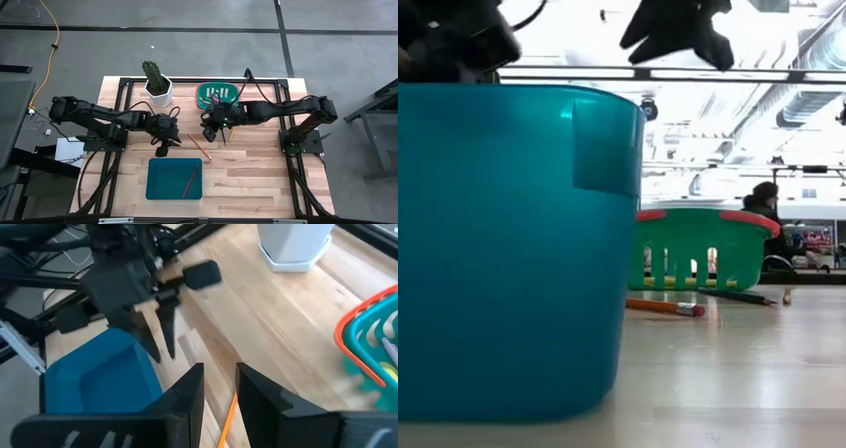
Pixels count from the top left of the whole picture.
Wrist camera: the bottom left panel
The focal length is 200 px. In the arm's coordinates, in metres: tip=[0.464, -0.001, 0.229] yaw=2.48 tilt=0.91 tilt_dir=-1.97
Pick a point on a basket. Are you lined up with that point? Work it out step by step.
Basket: at (373, 342)
Where the gripper would land, going straight down: (258, 420)
Offset right in the image: about 0.182 m
Offset up in the image: about 0.101 m
Image right, in the arm's axes = (cos(yaw), sin(yaw)) = (cos(2.48), sin(2.48)) = (-0.789, 0.614)
Image up, in the arm's axes = (-sin(yaw), cos(yaw)) = (-0.614, -0.789)
Move = offset right * image right + offset up * image up = 0.182 * (-0.789, 0.614) + 0.101 * (-0.614, -0.789) = (-0.206, 0.032) m
Goal = tip + move = (0.464, -0.001) + (-0.206, 0.032) = (0.258, 0.031) m
Distance to move = sqrt((-0.206)^2 + 0.032^2) = 0.208 m
Lined up (within 0.02 m)? 0.208 >= 0.02, so no
